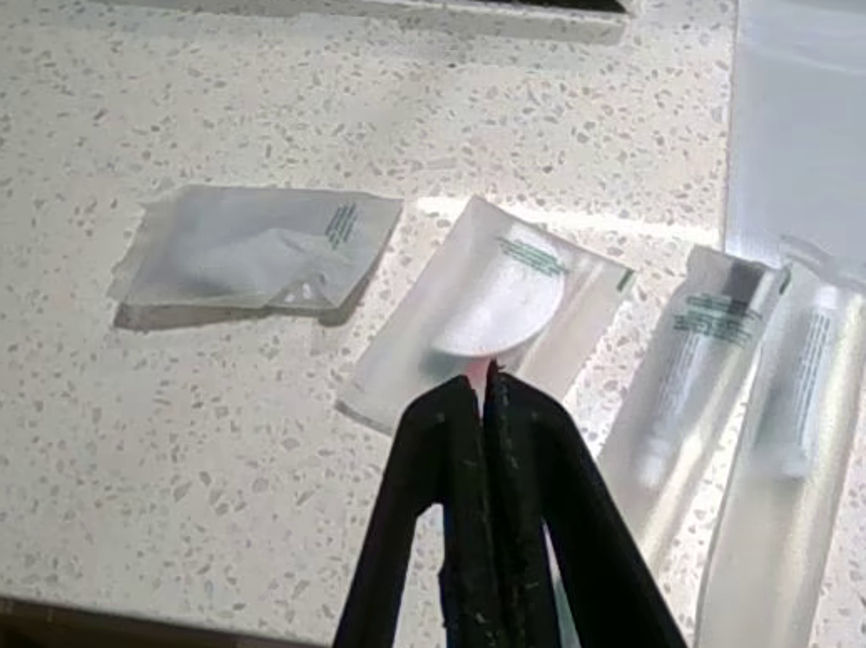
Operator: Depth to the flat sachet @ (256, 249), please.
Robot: 15.0 inches
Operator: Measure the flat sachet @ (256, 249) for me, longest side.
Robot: 3.7 inches
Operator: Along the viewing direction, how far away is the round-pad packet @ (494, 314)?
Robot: 14.7 inches
